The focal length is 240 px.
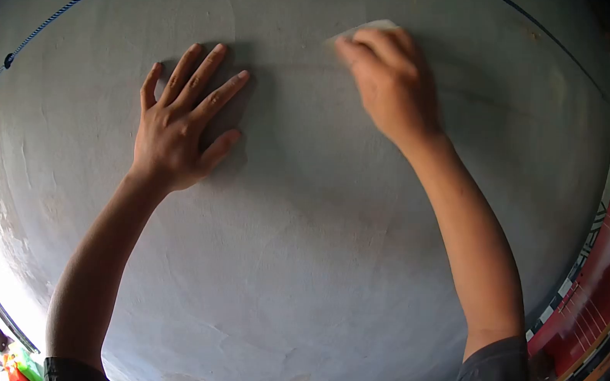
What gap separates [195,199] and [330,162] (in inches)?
7.17

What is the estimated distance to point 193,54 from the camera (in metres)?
0.208

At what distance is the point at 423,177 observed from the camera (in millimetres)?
237

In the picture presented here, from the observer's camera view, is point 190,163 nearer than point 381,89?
No

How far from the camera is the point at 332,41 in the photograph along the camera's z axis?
0.231 meters

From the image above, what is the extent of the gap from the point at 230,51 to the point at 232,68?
0.072 ft

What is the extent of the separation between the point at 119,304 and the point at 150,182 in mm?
382

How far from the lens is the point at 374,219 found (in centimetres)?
33.4

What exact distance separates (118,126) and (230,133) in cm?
16.4

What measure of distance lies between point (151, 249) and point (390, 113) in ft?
1.249

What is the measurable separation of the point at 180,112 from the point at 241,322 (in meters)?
0.386

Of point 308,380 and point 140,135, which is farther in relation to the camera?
point 308,380

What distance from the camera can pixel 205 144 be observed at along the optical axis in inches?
9.73

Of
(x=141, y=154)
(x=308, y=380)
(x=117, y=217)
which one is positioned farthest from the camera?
(x=308, y=380)

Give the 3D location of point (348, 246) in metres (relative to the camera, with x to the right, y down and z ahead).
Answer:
(0.066, 0.084, 0.346)

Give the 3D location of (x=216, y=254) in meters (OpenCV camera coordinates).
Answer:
(-0.132, 0.095, 0.327)

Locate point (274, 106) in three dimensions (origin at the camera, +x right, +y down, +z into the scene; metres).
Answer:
(-0.033, -0.096, 0.255)

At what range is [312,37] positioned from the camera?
22.9cm

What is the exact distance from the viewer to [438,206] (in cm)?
22.9

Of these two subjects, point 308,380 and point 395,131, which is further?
point 308,380

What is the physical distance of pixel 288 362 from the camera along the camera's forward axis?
0.485 m

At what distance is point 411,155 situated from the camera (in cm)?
23.7

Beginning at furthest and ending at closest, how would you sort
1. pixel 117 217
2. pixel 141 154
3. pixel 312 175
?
pixel 312 175 → pixel 141 154 → pixel 117 217
